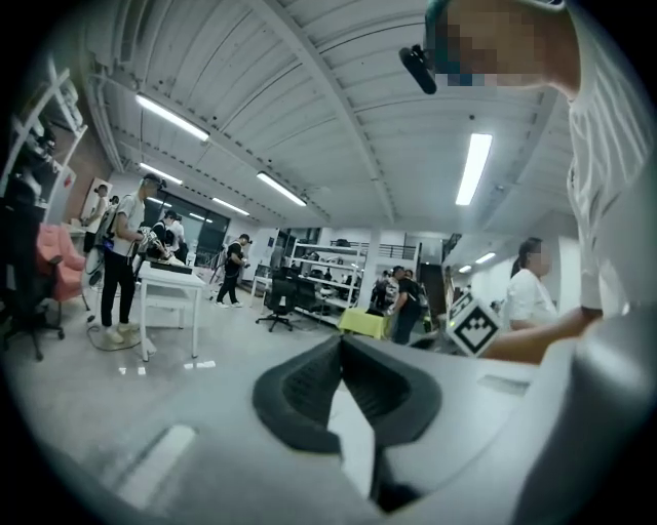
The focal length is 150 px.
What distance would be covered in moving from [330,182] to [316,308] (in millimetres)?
2600

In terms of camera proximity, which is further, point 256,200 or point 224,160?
point 256,200

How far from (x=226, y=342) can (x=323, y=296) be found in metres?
2.26

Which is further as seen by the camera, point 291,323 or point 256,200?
point 256,200

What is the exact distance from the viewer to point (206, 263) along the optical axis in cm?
443.7

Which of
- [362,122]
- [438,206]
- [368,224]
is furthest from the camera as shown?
[368,224]

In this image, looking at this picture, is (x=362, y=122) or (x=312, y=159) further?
(x=312, y=159)

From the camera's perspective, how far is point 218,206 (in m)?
4.32

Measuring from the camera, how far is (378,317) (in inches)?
89.49

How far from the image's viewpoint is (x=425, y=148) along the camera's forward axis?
1579mm

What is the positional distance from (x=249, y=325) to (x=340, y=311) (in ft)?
7.30

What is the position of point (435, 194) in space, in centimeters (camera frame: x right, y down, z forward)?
(186.9, -123.8, 241.9)

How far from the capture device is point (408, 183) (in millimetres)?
2364

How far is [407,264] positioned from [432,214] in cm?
329.4

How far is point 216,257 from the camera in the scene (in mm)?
4593

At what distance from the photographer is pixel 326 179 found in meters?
2.83

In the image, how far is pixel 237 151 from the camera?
81.19 inches

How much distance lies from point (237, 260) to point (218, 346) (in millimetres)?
1774

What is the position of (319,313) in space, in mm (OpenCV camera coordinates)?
(-327, 1194, 3436)

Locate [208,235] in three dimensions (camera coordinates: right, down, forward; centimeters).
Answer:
(-421.9, -88.3, 435.7)

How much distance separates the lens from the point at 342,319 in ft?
8.09

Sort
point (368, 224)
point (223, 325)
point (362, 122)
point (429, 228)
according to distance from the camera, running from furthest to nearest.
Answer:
point (368, 224)
point (429, 228)
point (223, 325)
point (362, 122)

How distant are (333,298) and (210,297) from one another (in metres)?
2.86
